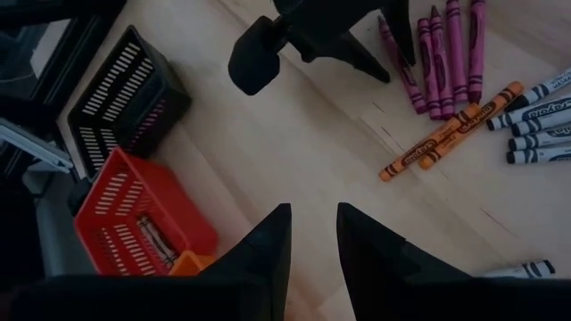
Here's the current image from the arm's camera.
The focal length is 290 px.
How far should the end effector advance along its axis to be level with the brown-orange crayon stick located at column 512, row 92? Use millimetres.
102 millimetres.

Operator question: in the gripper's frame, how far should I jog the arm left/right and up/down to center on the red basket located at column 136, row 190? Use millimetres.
To line the gripper up with the red basket located at column 136, row 190 in its own frame, it should move 193 millimetres left and 99 millimetres down.

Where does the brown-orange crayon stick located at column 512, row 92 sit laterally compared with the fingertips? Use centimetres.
About 14.1 centimetres right.

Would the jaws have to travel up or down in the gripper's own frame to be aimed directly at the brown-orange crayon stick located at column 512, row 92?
It's up in the gripper's frame.

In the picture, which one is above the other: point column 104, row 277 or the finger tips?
The finger tips appear above point column 104, row 277 in the picture.

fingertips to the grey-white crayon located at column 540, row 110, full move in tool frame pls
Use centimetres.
It's 15.2 centimetres right, 2.2 centimetres up and 9.0 centimetres forward.

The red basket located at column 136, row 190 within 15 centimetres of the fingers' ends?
No.

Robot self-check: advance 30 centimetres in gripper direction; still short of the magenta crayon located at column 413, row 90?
No.

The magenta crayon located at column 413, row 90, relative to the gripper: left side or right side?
Pretty sure it's right.

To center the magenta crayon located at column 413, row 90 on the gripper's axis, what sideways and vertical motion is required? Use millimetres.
The sideways and vertical offset from the gripper's axis to the magenta crayon located at column 413, row 90 is 87 millimetres right and 29 millimetres up.

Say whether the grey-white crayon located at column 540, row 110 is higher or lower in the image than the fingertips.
The grey-white crayon located at column 540, row 110 is higher in the image.

